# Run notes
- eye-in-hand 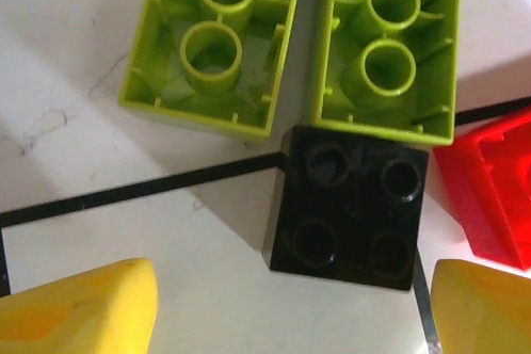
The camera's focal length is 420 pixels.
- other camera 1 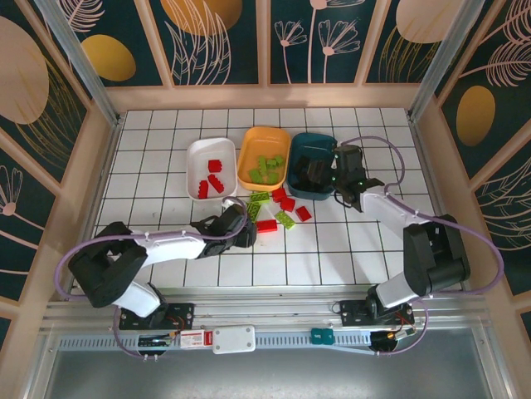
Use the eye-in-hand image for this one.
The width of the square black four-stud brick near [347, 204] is 3.1 centimeters.
